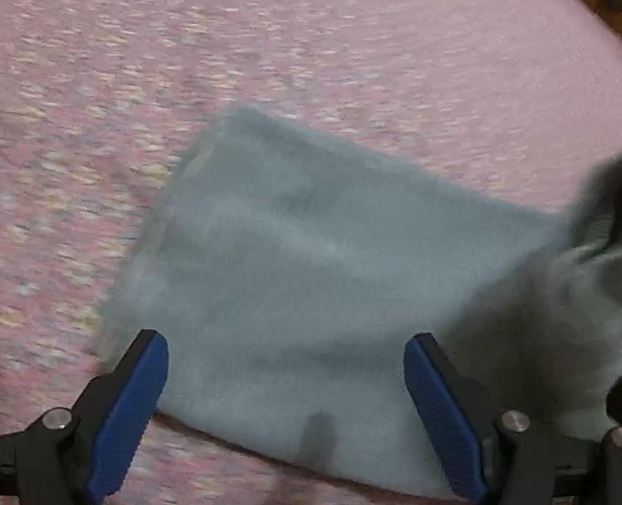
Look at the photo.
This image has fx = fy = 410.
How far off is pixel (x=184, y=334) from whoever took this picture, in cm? Roughly 15.7 cm from the viewpoint.
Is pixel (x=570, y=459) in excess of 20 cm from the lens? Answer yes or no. no
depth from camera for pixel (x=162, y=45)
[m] About 0.207 m from the camera.
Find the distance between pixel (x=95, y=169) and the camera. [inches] Approximately 6.5 in.
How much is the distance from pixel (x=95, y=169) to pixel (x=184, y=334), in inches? roughly 3.4 in
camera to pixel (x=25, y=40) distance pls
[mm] The depth is 174 mm.
